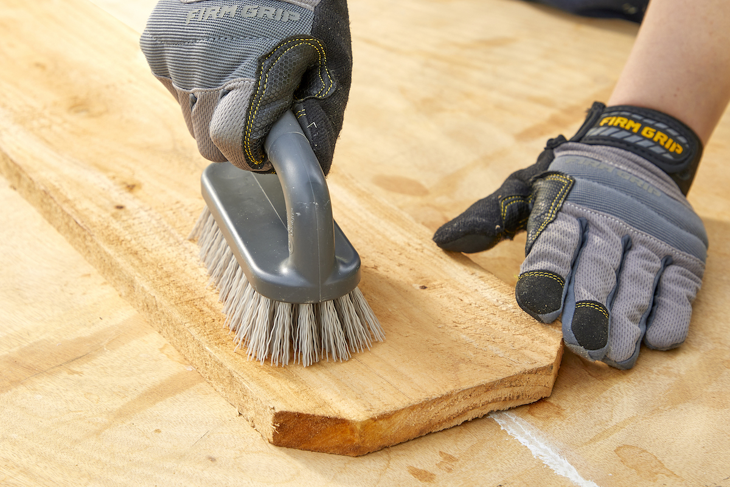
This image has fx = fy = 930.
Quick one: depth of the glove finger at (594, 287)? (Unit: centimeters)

62.6

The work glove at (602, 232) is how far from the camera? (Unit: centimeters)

66.3

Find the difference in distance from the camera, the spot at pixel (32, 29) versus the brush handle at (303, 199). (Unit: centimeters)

44.2

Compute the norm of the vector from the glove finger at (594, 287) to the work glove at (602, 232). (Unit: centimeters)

5.4

